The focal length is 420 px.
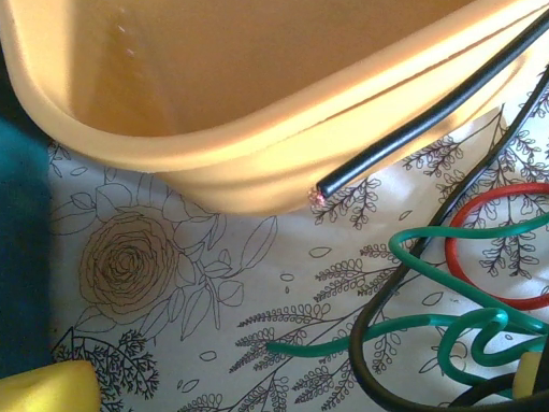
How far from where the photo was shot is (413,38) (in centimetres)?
7.5

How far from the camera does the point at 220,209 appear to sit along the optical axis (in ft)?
0.448

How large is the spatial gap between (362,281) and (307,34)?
0.320 feet

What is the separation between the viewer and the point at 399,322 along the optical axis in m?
0.117

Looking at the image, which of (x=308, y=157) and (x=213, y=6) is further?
(x=213, y=6)

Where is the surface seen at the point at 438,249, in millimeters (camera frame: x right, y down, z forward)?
(50, 13, 123)

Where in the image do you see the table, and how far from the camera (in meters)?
[164,322], 0.137 meters

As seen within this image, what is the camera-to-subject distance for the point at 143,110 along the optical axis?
156mm

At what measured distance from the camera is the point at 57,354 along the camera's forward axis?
143 mm

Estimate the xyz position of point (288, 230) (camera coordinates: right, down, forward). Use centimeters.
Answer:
(0.5, 0.8, 13.8)

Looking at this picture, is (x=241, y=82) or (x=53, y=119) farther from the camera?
(x=241, y=82)

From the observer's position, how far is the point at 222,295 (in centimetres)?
13.6

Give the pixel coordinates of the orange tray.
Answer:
[218,53]

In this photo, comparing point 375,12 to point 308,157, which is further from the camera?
point 375,12

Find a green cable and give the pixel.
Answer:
[429, 232]

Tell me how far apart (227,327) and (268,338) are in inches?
0.55

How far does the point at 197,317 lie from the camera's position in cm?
13.5

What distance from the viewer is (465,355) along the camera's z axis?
110 millimetres

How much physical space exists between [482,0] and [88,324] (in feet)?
0.477

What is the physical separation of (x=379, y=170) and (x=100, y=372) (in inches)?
4.45
